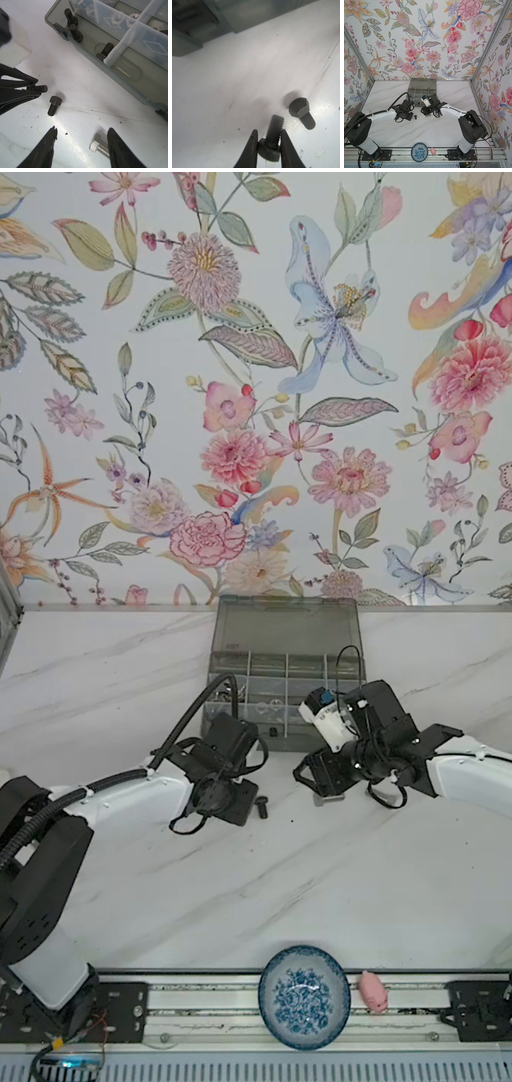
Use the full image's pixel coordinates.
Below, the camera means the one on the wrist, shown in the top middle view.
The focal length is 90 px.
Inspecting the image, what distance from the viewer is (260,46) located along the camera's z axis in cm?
11.2

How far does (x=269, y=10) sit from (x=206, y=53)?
0.083 m

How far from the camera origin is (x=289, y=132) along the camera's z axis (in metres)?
0.116

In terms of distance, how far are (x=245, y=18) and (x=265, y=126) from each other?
4.46 inches

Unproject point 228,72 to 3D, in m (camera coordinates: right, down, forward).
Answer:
(-0.032, -0.013, 0.118)

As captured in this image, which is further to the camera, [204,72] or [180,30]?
[204,72]

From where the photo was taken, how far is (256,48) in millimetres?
113

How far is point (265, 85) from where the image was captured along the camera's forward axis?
115 mm

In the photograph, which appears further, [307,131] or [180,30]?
[307,131]

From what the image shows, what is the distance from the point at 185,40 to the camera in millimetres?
88

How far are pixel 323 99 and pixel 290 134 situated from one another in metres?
0.059

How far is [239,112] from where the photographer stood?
12.0 cm

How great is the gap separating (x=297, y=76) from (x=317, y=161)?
0.109 metres

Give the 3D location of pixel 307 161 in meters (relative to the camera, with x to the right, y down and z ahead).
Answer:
(0.067, 0.095, 0.117)

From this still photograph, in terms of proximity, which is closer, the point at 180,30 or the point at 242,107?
the point at 180,30

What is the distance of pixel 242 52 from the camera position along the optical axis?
115mm

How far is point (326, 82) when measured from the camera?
0.107 meters
